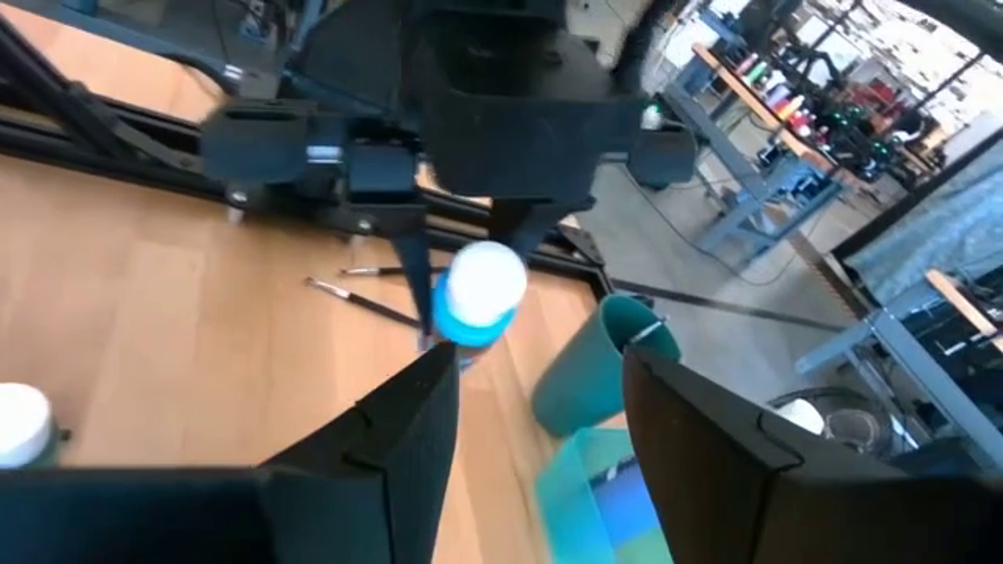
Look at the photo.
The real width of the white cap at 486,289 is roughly 1.2 inches.
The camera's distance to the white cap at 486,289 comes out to 7.0 inches.
